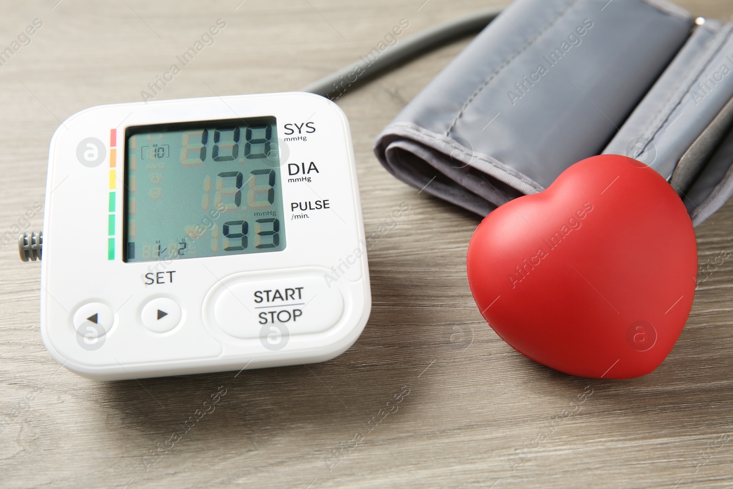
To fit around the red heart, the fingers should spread 3 inches.
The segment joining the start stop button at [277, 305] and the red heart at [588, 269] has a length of 4 inches.
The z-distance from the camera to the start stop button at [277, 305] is 10 inches.
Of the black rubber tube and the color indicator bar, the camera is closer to the color indicator bar.
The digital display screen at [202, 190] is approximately 2 inches in width.
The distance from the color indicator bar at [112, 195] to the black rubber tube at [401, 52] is 6 inches.
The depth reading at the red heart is 10 inches.
